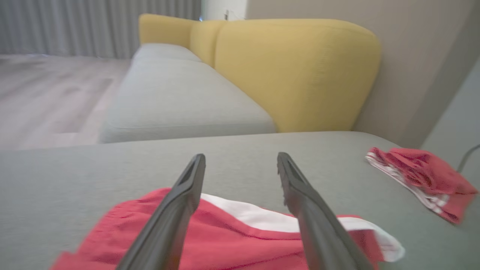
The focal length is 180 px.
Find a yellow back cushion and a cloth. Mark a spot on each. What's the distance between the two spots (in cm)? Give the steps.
Yellow back cushion: at (300, 63), depth ≈ 60.7 cm
Cloth: at (419, 170), depth ≈ 32.7 cm
Difference across the image ≈ 34.3 cm
Depth difference = 60.7 − 32.7 = 28.0 cm
Straight-line distance = √(difference across the image² + depth difference²) = √(34.3² + 28.0²) = 44.3 cm
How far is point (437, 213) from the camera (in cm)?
29.2
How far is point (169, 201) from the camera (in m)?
0.072
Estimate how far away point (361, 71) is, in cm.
60.4
